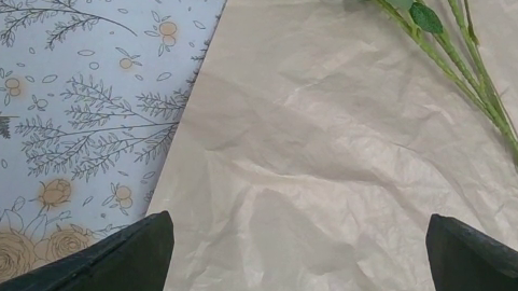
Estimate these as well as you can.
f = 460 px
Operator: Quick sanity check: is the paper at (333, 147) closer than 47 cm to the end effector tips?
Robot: yes
